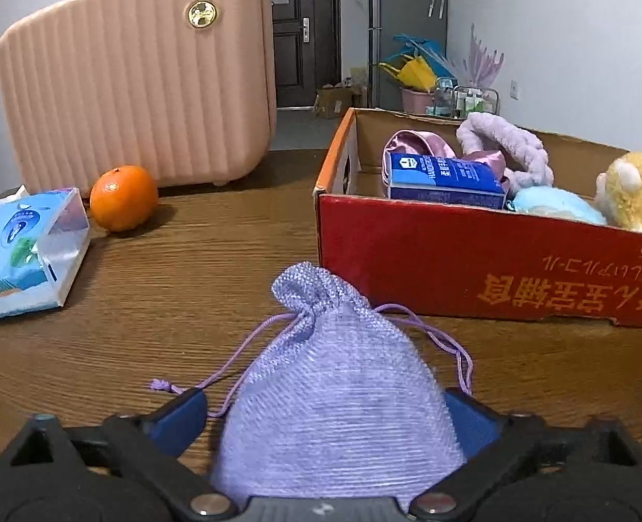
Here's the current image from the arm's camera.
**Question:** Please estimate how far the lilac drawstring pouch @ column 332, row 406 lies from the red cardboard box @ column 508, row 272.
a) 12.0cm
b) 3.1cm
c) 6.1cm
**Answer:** a

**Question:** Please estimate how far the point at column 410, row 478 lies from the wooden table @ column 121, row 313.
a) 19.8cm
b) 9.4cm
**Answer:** a

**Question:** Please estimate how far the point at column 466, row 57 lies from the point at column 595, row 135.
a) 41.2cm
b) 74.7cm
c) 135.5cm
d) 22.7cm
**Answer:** c

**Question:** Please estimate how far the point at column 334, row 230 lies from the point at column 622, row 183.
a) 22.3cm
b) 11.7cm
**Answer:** a

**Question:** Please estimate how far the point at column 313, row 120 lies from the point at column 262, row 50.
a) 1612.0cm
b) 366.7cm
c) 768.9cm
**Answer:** b

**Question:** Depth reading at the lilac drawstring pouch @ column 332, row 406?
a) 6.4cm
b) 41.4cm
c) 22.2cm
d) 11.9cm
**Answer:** d

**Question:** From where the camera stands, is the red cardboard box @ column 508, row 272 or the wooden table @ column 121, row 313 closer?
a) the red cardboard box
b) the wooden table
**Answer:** a

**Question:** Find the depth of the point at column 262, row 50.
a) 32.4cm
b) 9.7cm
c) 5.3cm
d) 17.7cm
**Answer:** a

